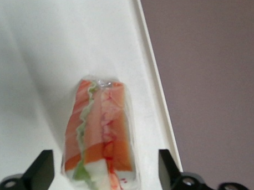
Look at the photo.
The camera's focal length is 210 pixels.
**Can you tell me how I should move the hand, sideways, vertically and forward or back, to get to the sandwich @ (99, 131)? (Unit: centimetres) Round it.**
Left by 1cm, then up by 2cm, then back by 0cm

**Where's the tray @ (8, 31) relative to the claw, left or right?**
Left

